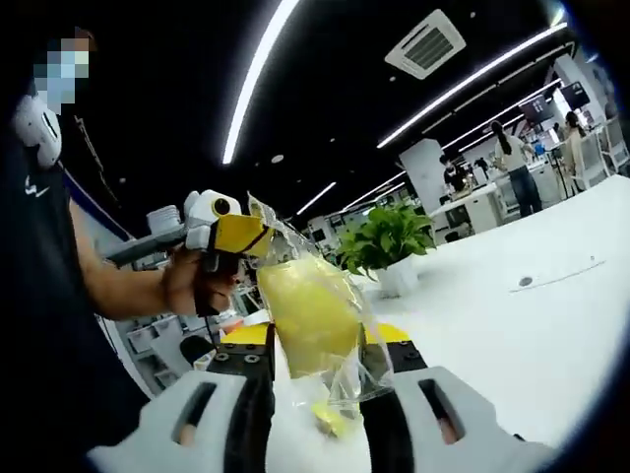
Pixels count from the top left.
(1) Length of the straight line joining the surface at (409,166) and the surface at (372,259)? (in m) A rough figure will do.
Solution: Roughly 5.34 meters.
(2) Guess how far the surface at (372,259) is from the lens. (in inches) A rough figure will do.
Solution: Roughly 27 inches.
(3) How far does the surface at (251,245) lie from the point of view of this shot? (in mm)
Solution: Roughly 148 millimeters.
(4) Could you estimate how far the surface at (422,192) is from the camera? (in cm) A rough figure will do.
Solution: Roughly 499 centimeters.
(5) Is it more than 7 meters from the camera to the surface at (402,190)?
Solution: No.
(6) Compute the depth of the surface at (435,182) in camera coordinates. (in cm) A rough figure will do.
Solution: Roughly 464 centimeters.
